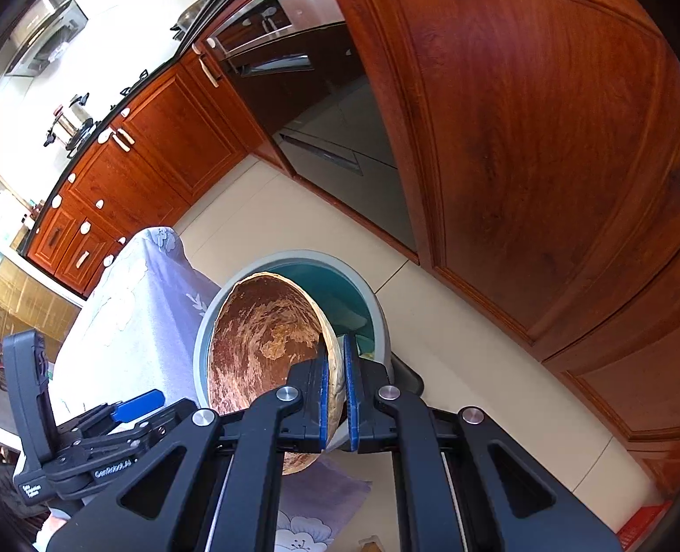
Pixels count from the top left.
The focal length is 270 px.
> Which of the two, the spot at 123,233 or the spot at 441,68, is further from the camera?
When the spot at 123,233 and the spot at 441,68 are compared by camera distance, the farther is the spot at 123,233.
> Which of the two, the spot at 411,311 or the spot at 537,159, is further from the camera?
When the spot at 411,311 and the spot at 537,159 are compared by camera distance, the farther is the spot at 411,311.
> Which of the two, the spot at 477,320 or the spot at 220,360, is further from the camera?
When the spot at 477,320 and the spot at 220,360 are compared by camera distance, the farther is the spot at 477,320.
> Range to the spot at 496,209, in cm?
Along the camera's viewing axis, the spot at 496,209 is 27.6 centimetres out.
